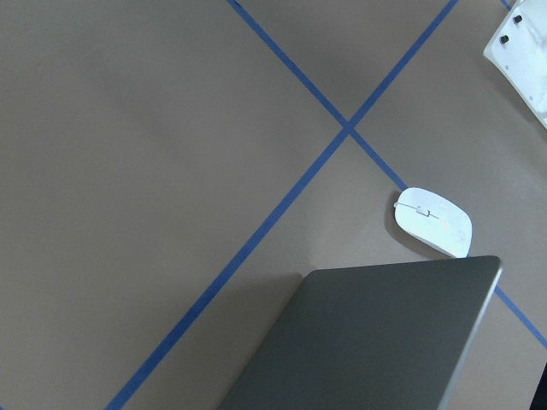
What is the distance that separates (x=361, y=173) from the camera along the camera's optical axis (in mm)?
446

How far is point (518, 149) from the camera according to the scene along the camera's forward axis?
1.835ft

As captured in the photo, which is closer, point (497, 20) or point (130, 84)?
point (130, 84)

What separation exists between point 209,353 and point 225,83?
25.8cm

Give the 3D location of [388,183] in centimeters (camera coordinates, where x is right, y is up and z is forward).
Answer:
(13.3, 2.7, 45.8)

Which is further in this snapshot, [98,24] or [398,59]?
[398,59]

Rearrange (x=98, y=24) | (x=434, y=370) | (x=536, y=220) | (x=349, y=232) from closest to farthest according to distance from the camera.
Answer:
(x=434, y=370) < (x=98, y=24) < (x=349, y=232) < (x=536, y=220)

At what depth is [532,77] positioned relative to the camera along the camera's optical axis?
0.574 metres

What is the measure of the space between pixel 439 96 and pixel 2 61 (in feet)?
1.582

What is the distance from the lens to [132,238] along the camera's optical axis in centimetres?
33.9

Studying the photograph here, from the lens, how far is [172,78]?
1.245 feet

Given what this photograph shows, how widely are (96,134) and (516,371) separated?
0.537 meters

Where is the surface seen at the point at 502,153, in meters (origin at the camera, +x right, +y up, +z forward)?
(0.314, 0.073, 0.545)

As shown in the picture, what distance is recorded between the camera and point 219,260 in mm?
364

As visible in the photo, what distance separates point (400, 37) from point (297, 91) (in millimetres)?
185

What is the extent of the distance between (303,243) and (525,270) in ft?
1.061

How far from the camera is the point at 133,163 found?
351 mm

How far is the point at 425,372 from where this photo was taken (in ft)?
0.628

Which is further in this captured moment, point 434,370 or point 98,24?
point 98,24

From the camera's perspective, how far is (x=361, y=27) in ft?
1.605

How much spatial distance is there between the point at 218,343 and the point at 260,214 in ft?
0.409

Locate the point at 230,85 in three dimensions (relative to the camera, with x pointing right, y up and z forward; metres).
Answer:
(-0.044, 0.123, 0.403)

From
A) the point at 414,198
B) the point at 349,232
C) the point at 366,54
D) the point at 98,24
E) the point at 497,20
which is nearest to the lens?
the point at 98,24
